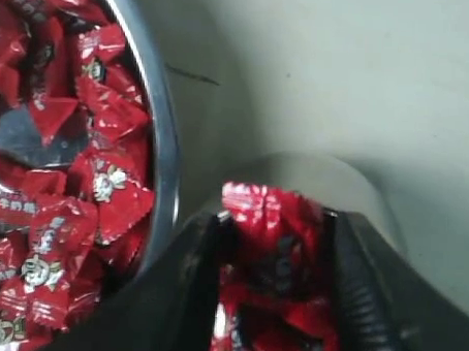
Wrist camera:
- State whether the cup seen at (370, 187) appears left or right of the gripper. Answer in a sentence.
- From the hand's current position, the cup seen at (370, 187) is to the right.
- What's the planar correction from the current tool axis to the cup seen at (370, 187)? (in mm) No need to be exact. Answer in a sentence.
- To center the cup seen at (370, 187) on the tool axis, the gripper moves 37 millimeters right and 26 millimeters down.
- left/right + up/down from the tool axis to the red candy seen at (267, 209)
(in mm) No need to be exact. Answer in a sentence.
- Aiming the tool tip at the red candy seen at (267, 209) without moving forward requires 3 millimeters left and 12 millimeters up.
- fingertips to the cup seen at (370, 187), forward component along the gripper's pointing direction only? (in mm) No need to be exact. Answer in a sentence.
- Ignoring sideways offset, the cup seen at (370, 187) is ahead of the fingertips along the gripper's pointing direction by 76 millimeters.
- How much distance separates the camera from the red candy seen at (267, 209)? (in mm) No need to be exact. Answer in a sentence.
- The red candy seen at (267, 209) sits 113 millimeters from the camera.
